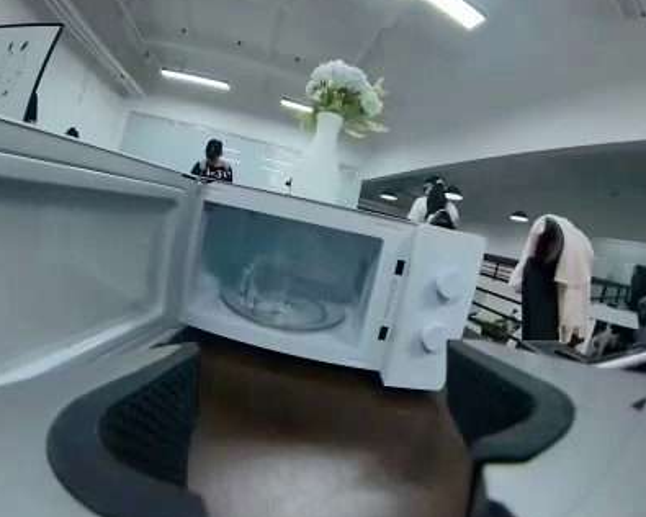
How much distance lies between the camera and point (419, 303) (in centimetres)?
32.5

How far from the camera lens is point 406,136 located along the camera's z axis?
4.167 m

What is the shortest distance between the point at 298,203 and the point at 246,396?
0.263 metres

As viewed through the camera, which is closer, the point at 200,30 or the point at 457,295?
the point at 457,295

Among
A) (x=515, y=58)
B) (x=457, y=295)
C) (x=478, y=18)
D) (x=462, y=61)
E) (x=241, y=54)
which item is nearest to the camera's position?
(x=457, y=295)

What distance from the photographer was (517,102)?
207.6 cm

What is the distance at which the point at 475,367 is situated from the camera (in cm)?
8.8

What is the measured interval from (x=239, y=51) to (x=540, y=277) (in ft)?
17.674

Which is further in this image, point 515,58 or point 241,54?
point 241,54

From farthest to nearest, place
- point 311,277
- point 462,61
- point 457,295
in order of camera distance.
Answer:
point 462,61 > point 311,277 > point 457,295

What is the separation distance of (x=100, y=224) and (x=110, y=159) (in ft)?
0.218

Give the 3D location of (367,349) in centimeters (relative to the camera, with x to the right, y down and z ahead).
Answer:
(6.6, 14.0, 37.0)

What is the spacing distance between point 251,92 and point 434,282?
5660 mm

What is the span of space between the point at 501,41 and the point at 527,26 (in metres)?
0.415

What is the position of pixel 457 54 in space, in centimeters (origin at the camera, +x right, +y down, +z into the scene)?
(196.5, -291.2, 257.2)

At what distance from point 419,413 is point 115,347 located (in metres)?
0.397

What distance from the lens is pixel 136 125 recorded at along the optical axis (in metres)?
3.907

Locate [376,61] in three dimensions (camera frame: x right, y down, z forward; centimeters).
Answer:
(88.6, -322.9, 323.7)

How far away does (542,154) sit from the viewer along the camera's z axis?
2007mm

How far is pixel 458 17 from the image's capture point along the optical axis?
1.236 meters

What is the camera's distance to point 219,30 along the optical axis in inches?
116.27

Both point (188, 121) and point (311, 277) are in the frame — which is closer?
point (311, 277)

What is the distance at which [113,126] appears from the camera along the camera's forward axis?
11.523 feet
